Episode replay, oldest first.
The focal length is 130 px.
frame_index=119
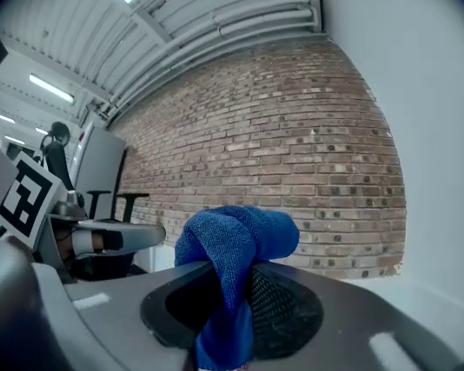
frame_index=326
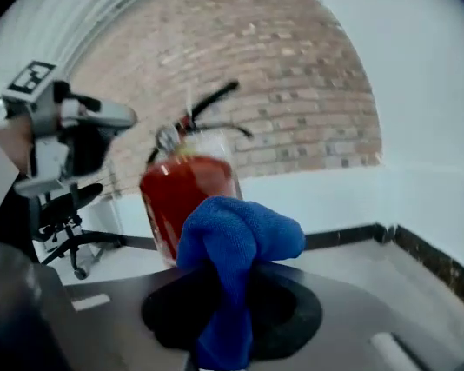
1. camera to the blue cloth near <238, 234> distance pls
0.086 m
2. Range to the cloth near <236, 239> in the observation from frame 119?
0.088 m
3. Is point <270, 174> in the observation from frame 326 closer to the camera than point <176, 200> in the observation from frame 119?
yes
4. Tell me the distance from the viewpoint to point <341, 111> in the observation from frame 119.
0.571 m
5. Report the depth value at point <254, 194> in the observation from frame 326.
0.522 m
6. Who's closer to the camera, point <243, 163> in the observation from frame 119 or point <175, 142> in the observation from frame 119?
point <243, 163> in the observation from frame 119
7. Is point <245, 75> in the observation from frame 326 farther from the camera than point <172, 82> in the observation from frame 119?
no
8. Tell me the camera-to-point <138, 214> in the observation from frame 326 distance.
0.667 m
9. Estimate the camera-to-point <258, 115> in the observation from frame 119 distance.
0.772 m
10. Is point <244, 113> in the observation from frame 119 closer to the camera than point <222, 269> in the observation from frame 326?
no
